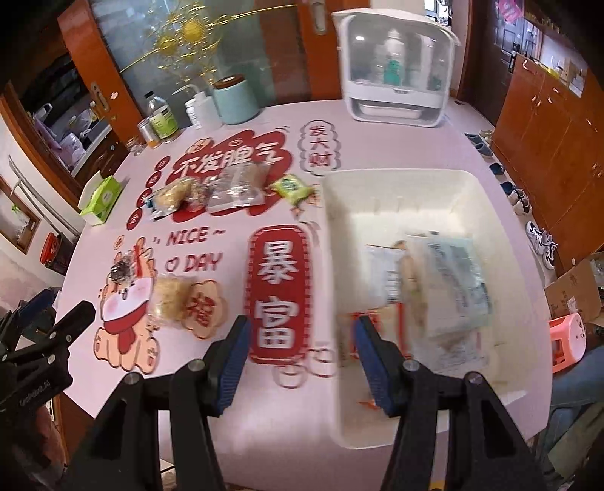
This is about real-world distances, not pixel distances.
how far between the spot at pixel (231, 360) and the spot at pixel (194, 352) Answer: It's about 9.8 inches.
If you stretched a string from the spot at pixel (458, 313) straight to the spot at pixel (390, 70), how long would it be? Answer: Close to 19.7 inches.
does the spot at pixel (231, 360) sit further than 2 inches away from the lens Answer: Yes
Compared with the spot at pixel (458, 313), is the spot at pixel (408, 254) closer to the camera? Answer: No
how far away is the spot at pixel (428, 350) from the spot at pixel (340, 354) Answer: Around 3.9 inches, point to point.
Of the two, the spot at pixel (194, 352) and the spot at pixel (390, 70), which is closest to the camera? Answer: The spot at pixel (194, 352).
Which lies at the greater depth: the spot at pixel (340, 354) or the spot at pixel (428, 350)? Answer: The spot at pixel (340, 354), it's more distant.
